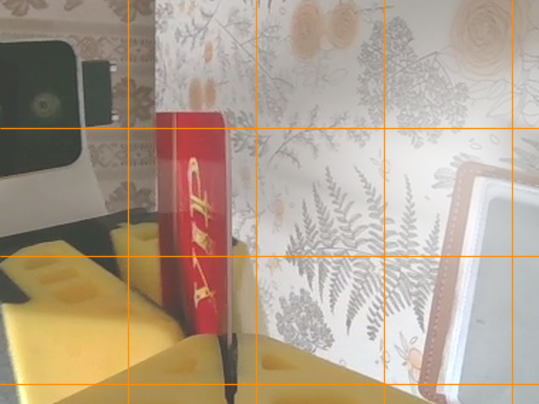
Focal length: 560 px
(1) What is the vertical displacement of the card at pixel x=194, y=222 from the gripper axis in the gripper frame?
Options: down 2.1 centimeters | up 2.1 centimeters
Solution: up 2.1 centimeters
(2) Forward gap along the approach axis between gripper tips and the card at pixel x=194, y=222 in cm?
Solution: 1.0 centimeters
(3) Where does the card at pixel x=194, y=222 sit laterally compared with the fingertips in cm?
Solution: Left 0.6 centimeters
